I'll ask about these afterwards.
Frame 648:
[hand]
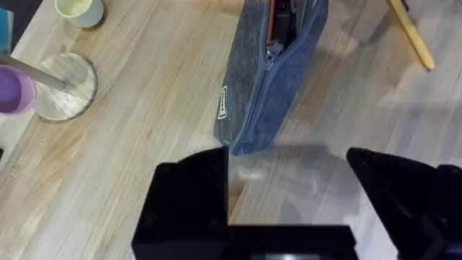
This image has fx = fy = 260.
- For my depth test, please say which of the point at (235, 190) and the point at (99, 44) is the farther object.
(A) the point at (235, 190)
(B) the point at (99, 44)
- B
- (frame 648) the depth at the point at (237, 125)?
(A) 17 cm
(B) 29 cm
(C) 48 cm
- B
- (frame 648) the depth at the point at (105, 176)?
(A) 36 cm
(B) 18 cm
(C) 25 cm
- A
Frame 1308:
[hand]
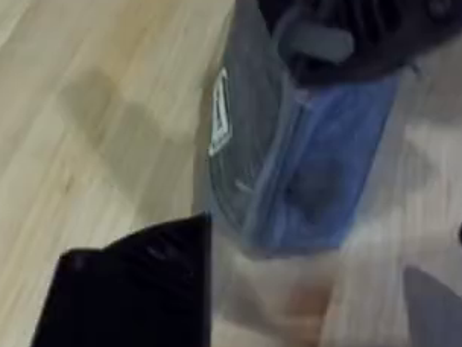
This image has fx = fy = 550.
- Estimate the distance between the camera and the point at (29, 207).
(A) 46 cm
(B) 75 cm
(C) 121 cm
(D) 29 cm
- D
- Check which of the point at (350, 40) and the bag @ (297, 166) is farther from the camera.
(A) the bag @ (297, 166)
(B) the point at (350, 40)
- A
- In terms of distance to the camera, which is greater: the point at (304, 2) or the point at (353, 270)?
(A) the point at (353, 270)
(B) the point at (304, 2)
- A
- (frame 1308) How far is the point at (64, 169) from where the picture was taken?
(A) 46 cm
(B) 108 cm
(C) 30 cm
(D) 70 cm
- C
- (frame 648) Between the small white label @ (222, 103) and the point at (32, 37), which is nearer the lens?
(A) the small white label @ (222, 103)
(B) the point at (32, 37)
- A
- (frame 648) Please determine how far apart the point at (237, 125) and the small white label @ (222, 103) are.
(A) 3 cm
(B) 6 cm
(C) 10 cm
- B
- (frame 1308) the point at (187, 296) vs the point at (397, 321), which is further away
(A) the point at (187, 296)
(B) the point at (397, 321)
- B
